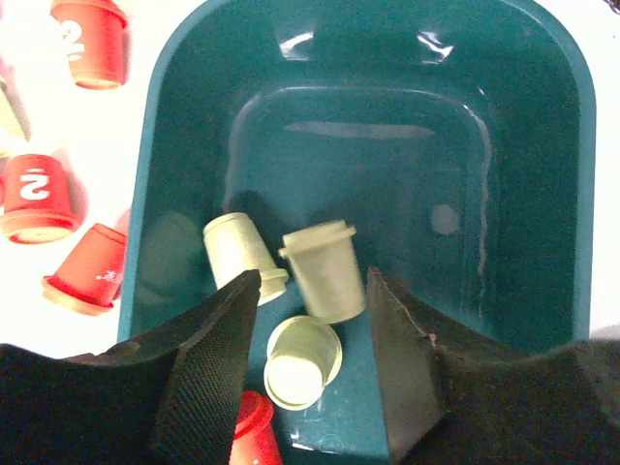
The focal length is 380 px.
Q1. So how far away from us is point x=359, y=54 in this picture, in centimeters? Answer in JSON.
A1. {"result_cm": 17.8}

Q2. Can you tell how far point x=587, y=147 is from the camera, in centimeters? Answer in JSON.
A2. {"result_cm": 13.1}

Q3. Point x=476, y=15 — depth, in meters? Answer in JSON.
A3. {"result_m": 0.144}

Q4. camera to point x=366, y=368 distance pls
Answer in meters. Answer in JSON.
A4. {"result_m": 0.193}

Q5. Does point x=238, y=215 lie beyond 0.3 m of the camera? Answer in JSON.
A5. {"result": false}

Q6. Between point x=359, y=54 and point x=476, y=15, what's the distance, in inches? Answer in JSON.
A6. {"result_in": 2.1}

